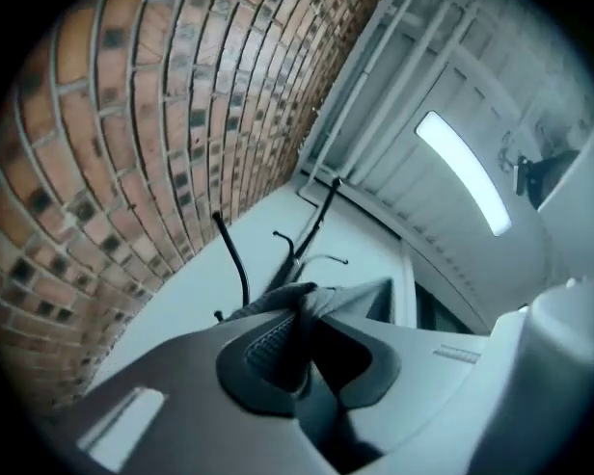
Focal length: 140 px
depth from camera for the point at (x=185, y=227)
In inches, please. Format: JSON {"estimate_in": 18.0}
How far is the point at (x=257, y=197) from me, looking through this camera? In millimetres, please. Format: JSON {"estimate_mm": 886}
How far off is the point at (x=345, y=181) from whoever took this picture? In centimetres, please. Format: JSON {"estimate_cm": 130.0}
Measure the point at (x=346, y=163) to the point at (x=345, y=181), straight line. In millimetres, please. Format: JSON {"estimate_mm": 205}
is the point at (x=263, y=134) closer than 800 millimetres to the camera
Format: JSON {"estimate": true}
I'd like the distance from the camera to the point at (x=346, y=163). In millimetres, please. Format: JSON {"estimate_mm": 1125}
